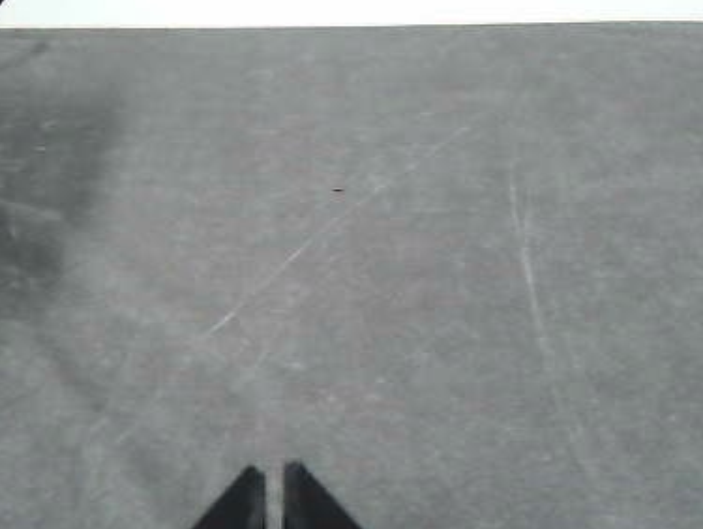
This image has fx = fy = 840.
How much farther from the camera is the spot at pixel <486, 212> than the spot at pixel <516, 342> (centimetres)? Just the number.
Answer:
9.0
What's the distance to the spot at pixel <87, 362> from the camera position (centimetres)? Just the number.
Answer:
31.5
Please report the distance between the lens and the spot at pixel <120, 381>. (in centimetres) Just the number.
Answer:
30.7
